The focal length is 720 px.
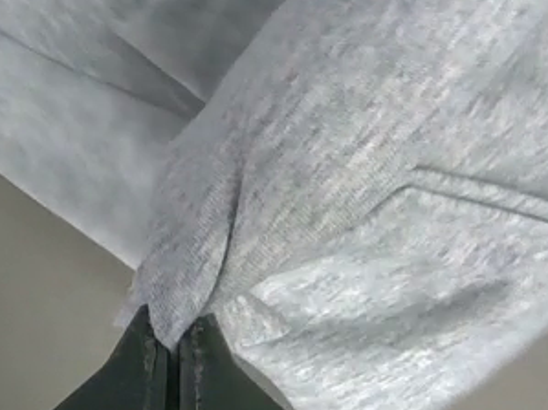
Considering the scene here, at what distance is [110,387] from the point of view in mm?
95

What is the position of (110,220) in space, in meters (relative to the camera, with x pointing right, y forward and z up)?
(-0.058, 0.251, -0.006)

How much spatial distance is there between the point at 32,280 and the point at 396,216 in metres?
0.129

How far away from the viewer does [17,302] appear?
9.93 inches

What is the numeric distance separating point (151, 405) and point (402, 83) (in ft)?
0.471

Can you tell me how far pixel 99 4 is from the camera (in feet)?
0.766

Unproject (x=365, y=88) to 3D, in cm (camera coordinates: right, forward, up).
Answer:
(2.5, 20.4, 3.2)

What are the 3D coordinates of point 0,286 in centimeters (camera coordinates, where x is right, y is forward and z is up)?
(-10.0, 25.0, -3.0)

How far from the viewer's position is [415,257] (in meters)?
0.239

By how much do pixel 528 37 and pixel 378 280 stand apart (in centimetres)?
8.6

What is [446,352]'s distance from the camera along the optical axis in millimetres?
256

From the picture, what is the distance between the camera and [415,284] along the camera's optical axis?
0.795 feet

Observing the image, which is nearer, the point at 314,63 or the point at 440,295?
the point at 314,63

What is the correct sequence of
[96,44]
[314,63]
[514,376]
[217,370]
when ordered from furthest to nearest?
[514,376], [96,44], [314,63], [217,370]

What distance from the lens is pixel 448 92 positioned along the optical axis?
22.1cm

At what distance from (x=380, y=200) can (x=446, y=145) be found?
0.027 metres

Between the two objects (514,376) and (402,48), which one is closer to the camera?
(402,48)

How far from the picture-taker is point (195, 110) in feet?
0.813

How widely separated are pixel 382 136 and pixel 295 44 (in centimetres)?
3.8

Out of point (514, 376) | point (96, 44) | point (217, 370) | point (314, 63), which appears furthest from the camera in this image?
point (514, 376)

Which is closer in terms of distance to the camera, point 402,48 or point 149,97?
point 402,48

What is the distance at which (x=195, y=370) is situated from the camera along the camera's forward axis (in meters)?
0.103

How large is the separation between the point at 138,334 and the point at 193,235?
35 millimetres
